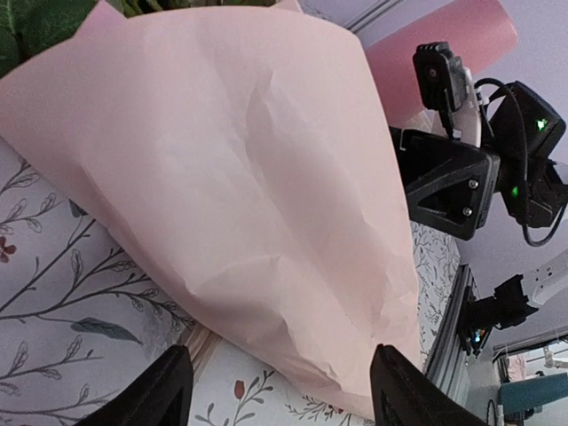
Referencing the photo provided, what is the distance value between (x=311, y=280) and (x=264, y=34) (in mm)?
102

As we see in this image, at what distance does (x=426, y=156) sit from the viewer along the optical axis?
0.728 ft

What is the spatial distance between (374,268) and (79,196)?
139 mm

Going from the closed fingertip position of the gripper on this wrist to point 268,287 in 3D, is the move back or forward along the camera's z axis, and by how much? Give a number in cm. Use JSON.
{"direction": "forward", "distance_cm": 2.3}

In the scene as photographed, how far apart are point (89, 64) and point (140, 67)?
0.056ft

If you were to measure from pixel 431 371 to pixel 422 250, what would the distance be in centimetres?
19.3

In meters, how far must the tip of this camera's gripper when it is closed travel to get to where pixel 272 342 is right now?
0.032

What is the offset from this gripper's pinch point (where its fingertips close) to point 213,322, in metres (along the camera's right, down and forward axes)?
(-0.029, -0.003, 0.027)

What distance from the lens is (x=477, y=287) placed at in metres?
0.693

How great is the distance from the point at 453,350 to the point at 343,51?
501 millimetres

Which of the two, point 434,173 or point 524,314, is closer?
point 434,173

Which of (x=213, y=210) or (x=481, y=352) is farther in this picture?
(x=481, y=352)

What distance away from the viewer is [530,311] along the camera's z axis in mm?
403

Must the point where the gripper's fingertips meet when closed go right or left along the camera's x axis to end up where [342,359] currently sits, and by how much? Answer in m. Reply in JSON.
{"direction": "right", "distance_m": 0.032}

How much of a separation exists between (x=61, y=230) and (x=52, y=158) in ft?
0.160

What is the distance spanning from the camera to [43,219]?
0.113 m

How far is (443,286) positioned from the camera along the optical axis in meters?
0.472

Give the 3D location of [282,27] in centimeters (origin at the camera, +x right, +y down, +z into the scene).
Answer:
(0.1, -6.4, 9.4)

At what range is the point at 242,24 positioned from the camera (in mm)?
86

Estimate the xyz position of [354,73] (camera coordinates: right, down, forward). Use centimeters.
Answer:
(3.2, -6.0, 12.2)

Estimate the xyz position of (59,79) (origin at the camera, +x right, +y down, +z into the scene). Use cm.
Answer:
(-6.8, -4.0, 7.0)

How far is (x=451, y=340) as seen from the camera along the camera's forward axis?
0.418 metres

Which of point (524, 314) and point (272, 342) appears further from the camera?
point (524, 314)

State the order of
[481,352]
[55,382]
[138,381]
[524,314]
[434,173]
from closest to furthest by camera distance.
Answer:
[138,381] < [55,382] < [434,173] < [524,314] < [481,352]

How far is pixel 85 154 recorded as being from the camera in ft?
0.270

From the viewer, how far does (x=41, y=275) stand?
0.104m

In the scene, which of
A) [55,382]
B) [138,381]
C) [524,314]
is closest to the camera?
[138,381]
